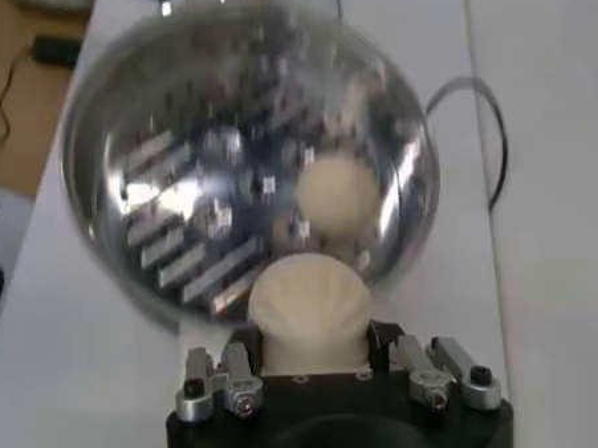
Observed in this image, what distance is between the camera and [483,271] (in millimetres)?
580

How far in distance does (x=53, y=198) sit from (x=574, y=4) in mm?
881

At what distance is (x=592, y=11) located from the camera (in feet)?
2.50

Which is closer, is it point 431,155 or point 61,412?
point 431,155

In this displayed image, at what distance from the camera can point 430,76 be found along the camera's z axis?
2.187 ft

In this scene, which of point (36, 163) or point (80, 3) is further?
point (80, 3)

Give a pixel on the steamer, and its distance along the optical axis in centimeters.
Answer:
[244, 183], 41.0 centimeters

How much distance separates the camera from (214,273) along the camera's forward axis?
37.2cm

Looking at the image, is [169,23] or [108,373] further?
[108,373]

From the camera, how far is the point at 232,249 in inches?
15.10

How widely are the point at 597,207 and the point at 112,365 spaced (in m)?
0.66

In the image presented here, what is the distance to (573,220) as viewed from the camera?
60.5 centimetres

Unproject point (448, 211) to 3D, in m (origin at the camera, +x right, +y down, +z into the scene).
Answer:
(0.200, -0.017, 0.591)

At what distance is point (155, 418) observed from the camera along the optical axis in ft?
1.51

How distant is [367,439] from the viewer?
0.413ft

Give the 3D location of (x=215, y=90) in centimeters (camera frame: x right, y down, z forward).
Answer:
(-8.5, -13.4, 44.4)

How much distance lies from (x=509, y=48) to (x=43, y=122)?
139.4cm

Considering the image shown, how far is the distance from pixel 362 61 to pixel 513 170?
13.02 inches
